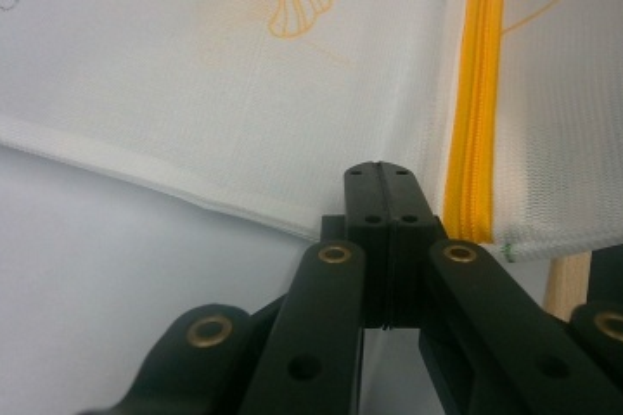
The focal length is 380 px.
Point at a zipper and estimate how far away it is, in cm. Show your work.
Location: (475, 130)
Edges: (454, 120), (494, 122)
Size in pixels = sqrt((494 - 454)^2 + (122 - 120)^2) = 40 px
Physical size ≈ 1.2 cm
Distance = focal length * physical size / size in pixels = 380 * 1.2 / 40 = 11.4 cm
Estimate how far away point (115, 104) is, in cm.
12.1
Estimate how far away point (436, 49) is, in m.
0.139
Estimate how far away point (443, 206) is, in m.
0.098
